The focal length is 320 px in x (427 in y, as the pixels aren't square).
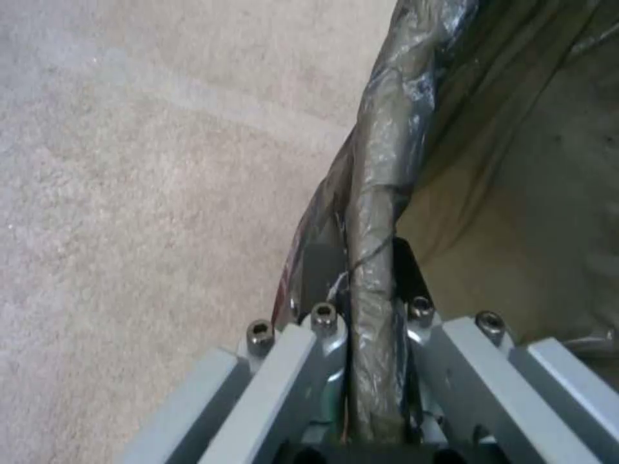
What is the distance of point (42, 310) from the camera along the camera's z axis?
0.301 meters

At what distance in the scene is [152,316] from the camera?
32.7 cm

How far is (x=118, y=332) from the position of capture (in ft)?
1.027

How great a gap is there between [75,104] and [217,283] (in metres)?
0.249

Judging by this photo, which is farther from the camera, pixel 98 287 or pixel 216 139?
pixel 216 139

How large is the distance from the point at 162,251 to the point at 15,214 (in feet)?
0.473

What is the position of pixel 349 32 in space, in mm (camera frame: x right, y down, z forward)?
(78, -293, 605)

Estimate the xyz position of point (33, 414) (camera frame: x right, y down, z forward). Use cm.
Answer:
(-23.8, 11.6, 27.2)

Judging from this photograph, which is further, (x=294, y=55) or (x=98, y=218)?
(x=294, y=55)

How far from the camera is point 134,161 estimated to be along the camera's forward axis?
383 millimetres

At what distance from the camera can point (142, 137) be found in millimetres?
399

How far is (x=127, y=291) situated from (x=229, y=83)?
26.8cm

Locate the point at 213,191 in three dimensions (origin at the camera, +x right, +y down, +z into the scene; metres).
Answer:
(-0.121, -0.043, 0.401)

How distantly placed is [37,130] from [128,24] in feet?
0.578

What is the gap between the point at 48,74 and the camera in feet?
1.283

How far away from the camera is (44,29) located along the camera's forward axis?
0.412m

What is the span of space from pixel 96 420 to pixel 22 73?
32.9cm

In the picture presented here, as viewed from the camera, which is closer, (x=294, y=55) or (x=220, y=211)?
(x=220, y=211)

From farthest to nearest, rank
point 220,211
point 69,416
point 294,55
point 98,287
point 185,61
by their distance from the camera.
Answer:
point 294,55 → point 185,61 → point 220,211 → point 98,287 → point 69,416

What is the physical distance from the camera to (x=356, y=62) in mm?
581

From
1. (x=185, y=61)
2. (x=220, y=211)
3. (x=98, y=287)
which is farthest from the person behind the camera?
(x=185, y=61)

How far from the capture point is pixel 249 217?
15.90 inches

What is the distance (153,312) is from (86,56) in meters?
0.287
